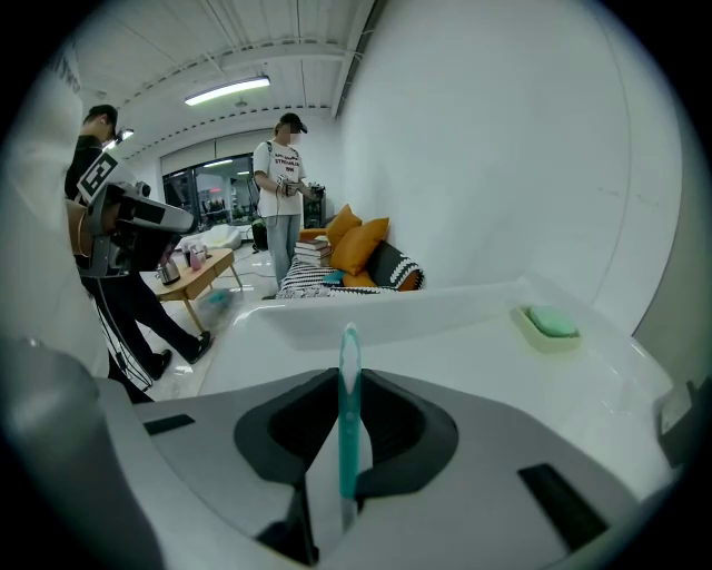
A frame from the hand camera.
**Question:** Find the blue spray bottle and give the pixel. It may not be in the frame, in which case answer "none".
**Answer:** none

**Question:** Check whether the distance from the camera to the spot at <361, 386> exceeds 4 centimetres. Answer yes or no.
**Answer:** yes

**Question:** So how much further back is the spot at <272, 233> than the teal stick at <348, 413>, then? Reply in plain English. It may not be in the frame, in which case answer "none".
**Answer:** The spot at <272, 233> sits 124.7 centimetres further back.

